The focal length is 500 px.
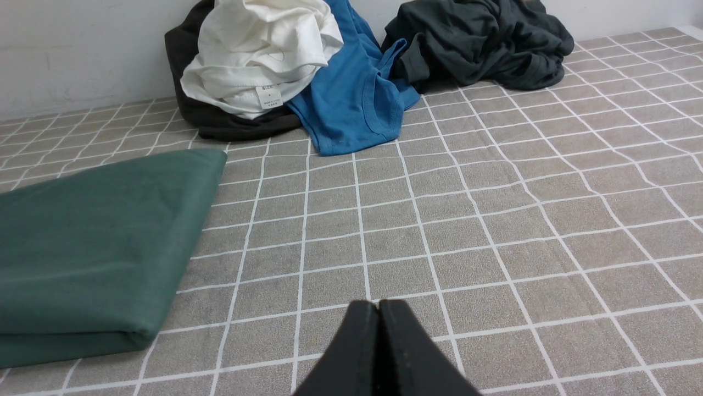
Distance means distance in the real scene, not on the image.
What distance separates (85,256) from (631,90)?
1.923 feet

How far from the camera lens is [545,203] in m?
0.416

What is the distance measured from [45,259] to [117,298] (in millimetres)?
108

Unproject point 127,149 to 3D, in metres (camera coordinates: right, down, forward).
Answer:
(-0.296, -0.072, 0.631)

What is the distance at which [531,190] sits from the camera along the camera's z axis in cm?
43.6

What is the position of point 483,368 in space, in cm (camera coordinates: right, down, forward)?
(7.0, 9.3, 28.7)

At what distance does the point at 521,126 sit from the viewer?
54.1cm

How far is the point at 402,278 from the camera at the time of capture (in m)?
0.360

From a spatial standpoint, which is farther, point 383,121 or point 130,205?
point 383,121

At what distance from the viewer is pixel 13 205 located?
0.452 m

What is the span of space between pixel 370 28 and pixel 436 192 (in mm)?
378

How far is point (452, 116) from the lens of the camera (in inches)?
23.18

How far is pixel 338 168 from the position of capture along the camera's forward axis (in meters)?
0.518

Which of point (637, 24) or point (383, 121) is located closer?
point (383, 121)

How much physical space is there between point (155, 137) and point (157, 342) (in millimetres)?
385

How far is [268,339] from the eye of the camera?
0.326m

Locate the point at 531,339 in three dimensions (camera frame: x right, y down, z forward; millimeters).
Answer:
(102, 79, 301)

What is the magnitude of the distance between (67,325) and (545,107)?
20.01 inches

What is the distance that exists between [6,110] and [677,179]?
0.925m

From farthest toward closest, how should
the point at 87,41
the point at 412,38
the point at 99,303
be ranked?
1. the point at 87,41
2. the point at 412,38
3. the point at 99,303

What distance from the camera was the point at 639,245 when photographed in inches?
14.10

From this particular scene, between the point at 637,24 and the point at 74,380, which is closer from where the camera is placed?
the point at 74,380

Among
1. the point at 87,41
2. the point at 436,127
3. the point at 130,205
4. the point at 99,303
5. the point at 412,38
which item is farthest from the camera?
the point at 87,41
